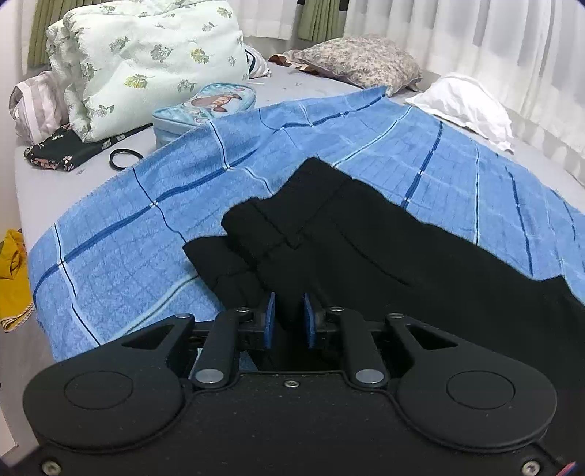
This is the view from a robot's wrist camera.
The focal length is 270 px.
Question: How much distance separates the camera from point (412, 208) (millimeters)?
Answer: 306 millimeters

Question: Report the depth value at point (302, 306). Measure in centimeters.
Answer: 15.1 centimeters

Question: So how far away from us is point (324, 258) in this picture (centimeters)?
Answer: 18.8 centimeters

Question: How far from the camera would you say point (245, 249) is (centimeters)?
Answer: 18.1 centimeters

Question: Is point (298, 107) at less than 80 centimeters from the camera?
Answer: Yep

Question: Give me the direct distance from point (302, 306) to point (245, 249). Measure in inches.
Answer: 2.2 inches

